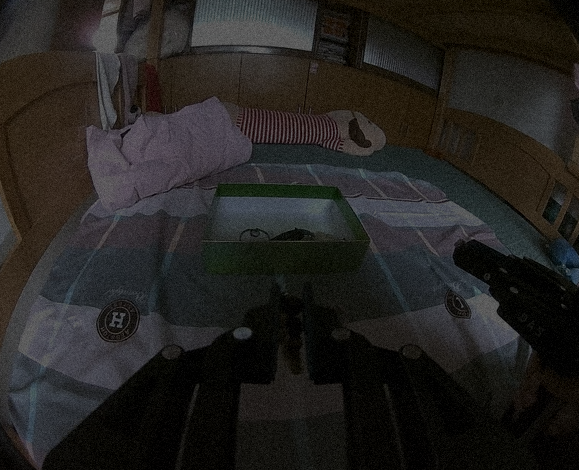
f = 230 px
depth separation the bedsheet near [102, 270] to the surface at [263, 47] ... 66.3 centimetres
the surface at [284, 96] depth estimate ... 113.9 centimetres
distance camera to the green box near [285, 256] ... 36.7 centimetres
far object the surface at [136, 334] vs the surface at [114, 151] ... the surface at [114, 151]
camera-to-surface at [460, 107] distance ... 113.5 centimetres
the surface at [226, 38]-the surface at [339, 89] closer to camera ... the surface at [226, 38]
